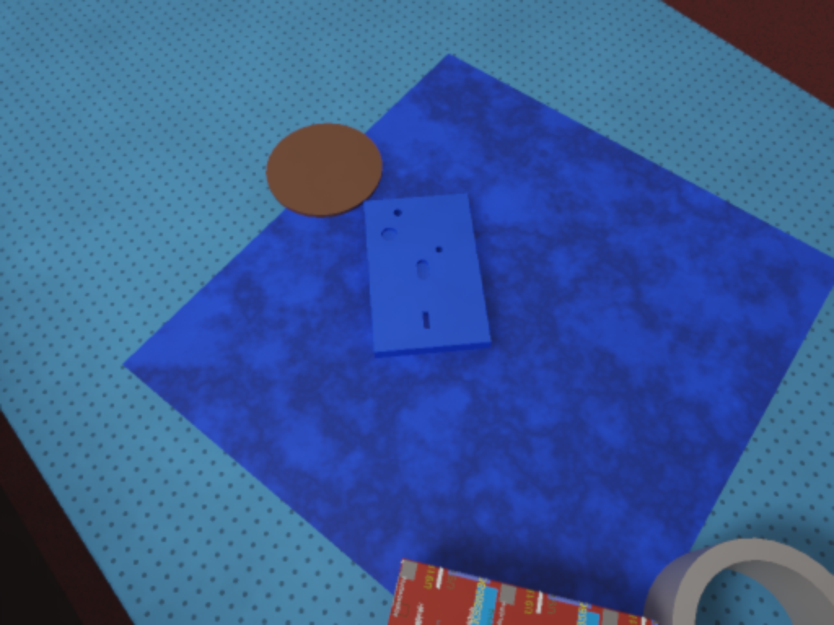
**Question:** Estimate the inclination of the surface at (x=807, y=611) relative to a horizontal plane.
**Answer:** 90°.

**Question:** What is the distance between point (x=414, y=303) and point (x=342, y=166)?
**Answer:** 13.8 centimeters.

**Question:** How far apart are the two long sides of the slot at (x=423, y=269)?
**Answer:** 0.9 centimeters.

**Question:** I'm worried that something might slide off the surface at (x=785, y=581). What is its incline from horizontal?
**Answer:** 90°.

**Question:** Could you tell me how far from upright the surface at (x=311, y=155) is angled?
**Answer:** 90°.

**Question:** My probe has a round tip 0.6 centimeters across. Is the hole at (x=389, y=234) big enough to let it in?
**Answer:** Yes.

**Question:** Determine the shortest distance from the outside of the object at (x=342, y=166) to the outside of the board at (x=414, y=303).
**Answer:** 0.5 centimeters.

